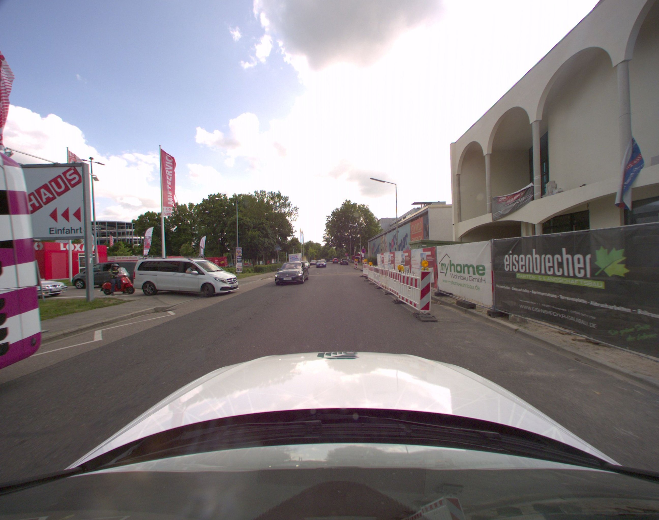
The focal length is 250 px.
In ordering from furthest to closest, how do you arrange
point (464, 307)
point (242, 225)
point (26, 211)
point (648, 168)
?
1. point (242, 225)
2. point (648, 168)
3. point (464, 307)
4. point (26, 211)

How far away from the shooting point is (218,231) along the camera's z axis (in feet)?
214

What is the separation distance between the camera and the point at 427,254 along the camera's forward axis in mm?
10971

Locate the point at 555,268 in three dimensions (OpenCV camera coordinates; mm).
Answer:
(4185, 179, 4655)

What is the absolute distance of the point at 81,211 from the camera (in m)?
22.3

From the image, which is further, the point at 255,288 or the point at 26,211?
the point at 255,288

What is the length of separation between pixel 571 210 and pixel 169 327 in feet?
62.6

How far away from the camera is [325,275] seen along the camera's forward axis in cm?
2359

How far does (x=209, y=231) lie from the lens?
67.5 metres

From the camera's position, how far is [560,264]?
451cm

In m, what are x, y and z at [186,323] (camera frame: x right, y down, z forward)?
(-3.86, 1.68, 6.46)

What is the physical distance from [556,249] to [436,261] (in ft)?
17.9

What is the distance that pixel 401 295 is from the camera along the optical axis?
339 inches

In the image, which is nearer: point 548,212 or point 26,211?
point 26,211

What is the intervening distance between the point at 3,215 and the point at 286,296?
7852mm

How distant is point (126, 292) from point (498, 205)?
77.4 feet

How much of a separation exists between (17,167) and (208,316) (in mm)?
4800

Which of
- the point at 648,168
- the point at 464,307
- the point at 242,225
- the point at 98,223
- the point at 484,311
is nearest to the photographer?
the point at 484,311

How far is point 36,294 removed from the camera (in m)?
3.50

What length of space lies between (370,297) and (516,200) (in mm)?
12419

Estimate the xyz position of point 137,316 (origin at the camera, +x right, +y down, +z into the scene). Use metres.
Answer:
(-6.60, 1.93, 8.28)

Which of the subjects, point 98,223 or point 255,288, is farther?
point 98,223

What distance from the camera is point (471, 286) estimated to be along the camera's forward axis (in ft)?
24.5
